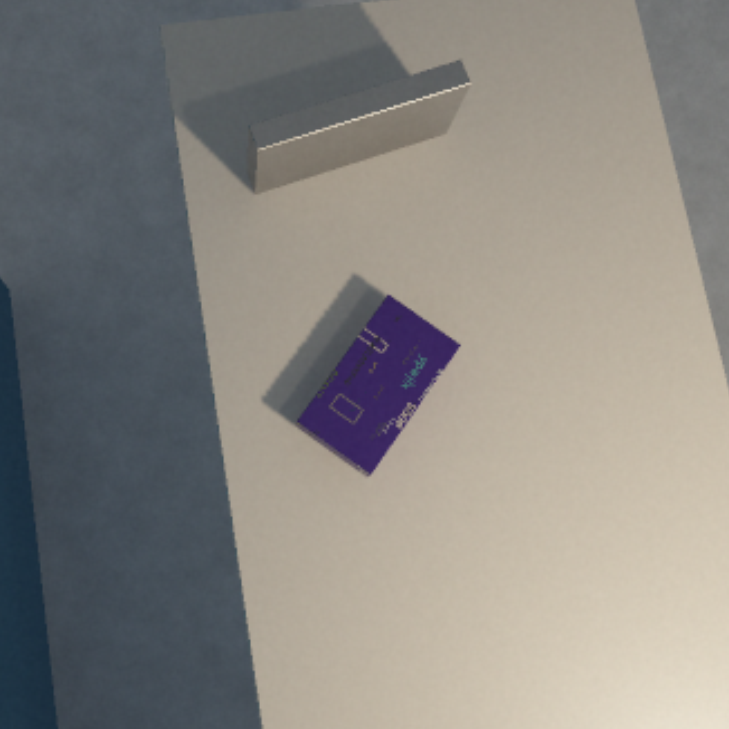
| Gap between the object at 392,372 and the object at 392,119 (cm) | 14.8 cm |
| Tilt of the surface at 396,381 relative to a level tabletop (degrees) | 0° |
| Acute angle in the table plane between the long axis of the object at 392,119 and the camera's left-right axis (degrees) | 20° |
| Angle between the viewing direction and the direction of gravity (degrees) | 13° |
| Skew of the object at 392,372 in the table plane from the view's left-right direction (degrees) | 55° |
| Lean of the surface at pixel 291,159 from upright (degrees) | 0° |
